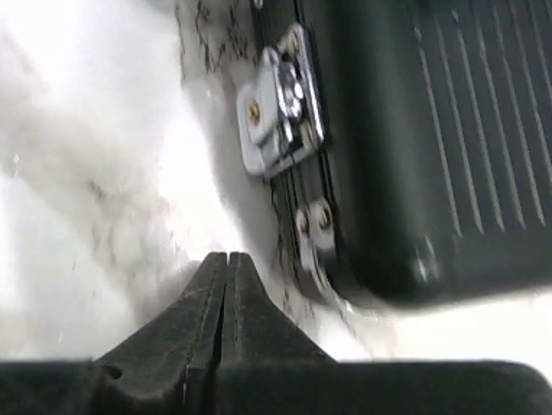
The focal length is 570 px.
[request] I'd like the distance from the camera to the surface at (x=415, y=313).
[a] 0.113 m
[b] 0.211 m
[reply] a
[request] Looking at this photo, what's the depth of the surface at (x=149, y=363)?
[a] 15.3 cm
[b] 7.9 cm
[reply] b
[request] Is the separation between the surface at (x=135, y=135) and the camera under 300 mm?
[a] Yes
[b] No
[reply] a
